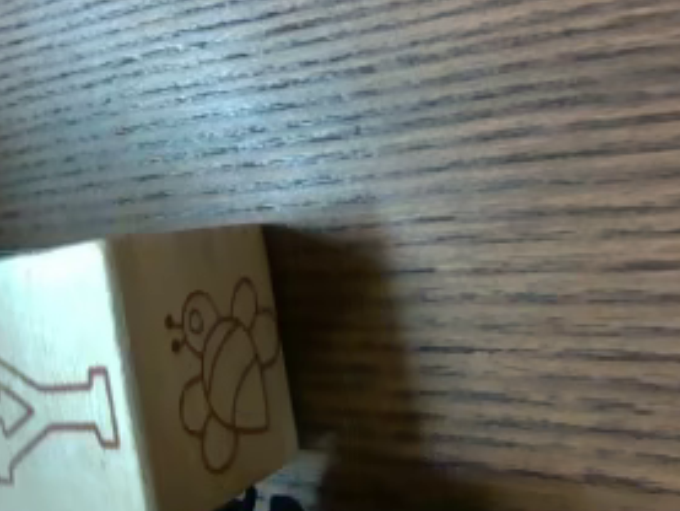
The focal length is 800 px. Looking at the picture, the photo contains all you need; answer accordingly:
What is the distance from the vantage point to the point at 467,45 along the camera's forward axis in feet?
0.29

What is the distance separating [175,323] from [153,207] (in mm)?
33

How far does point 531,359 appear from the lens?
90mm

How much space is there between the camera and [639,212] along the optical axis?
0.08m

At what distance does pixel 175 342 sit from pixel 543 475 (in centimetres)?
4.3

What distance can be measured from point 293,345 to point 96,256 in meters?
0.04

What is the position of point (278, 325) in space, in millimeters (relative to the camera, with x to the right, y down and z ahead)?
(-8, 9, 103)

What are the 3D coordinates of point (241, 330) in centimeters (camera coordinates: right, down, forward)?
(-1.1, 0.9, 9.1)

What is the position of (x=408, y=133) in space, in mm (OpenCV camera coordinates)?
(8, -14, 93)

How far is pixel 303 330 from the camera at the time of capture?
0.10 meters

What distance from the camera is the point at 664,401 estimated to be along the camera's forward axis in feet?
0.28

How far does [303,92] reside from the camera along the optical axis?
0.321 feet

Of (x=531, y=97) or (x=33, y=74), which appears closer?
(x=531, y=97)

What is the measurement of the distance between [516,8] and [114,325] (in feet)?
0.17

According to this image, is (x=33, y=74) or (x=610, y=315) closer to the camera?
(x=610, y=315)

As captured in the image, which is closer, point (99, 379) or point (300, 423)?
point (99, 379)

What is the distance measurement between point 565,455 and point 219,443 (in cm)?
3.8

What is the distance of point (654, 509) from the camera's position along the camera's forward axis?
0.283 ft

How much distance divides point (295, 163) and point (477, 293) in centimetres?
2.7

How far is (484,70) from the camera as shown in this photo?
0.09 m

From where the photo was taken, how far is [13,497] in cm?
8.2
